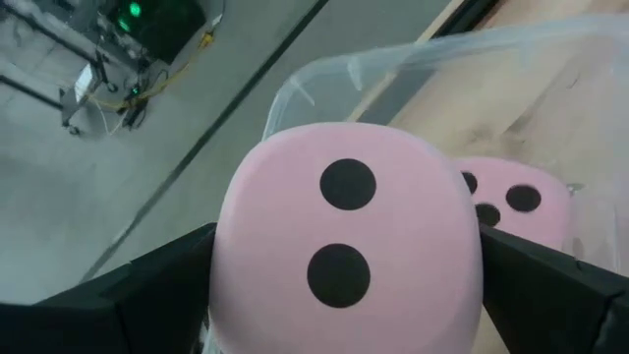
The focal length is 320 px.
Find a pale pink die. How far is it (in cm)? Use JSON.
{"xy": [346, 275], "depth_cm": 8.4}
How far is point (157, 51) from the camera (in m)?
2.369
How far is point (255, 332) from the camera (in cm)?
8.2
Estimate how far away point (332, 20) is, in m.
1.750
